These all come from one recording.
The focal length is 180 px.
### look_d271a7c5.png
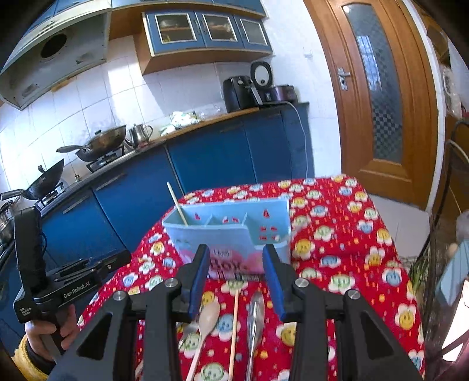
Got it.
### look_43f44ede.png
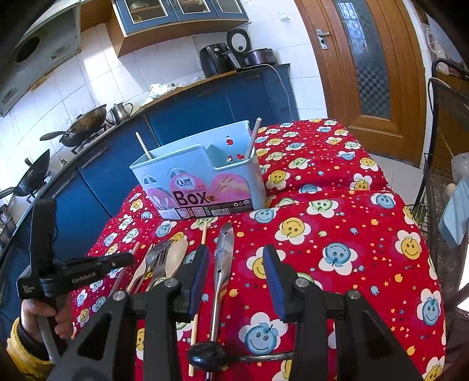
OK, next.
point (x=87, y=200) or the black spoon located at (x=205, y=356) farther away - Point (x=87, y=200)
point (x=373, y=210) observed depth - 16.8 cm
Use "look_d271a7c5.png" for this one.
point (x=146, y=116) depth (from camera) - 104.9 cm
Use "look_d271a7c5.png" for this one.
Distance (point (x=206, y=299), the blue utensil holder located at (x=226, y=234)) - 11.5 cm
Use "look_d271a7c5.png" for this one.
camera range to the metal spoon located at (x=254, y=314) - 20.8 cm
